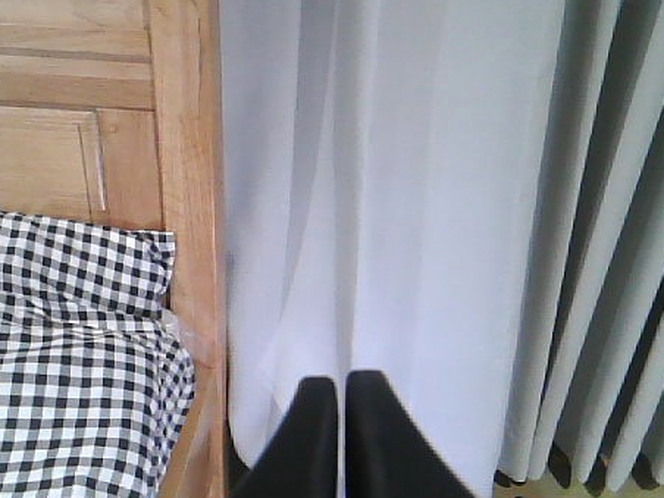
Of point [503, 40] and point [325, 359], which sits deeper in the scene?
Point [325, 359] lies farther out.

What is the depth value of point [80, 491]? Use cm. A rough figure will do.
It's 63 cm away.

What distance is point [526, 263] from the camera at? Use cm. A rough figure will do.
The camera is 97 cm from point [526, 263].

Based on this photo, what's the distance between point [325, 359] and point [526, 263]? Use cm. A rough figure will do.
Estimated: 30 cm.

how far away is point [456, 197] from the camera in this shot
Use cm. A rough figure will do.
I'd say 94 cm.

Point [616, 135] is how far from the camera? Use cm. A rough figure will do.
Depth: 100 cm.

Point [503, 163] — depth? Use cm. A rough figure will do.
Roughly 91 cm from the viewpoint.

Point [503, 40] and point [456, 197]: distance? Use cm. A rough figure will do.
~20 cm

